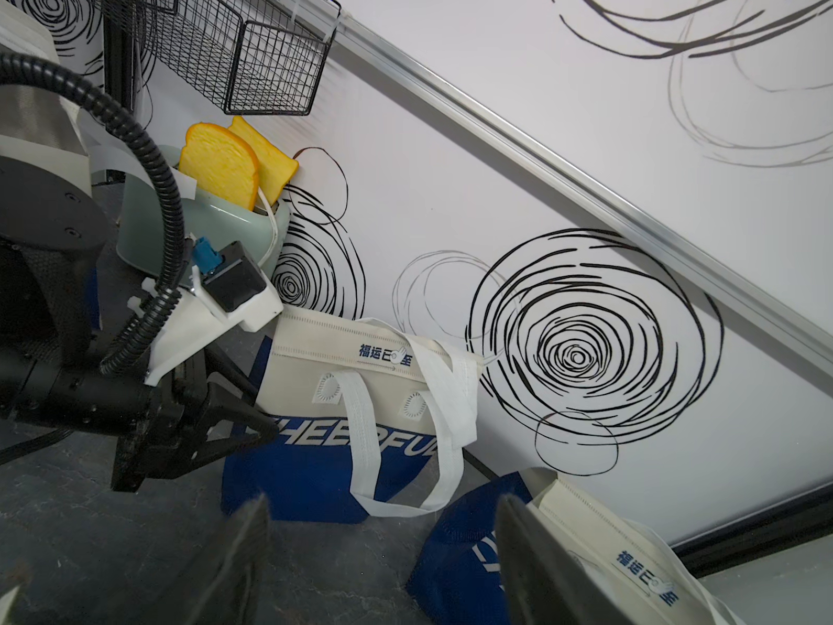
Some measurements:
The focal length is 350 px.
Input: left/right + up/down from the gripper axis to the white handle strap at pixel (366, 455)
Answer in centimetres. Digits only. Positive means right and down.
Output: (-1.5, 14.2)
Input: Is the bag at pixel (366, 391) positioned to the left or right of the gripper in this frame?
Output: left
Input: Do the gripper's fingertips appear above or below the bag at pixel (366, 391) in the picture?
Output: below
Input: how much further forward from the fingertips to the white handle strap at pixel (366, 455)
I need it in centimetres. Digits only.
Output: 15.0
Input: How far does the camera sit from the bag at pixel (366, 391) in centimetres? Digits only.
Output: 28.6
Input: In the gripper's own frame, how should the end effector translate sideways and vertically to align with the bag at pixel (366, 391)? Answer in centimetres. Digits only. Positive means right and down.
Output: (-1.5, 9.3)
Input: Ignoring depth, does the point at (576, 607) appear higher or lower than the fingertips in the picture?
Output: lower
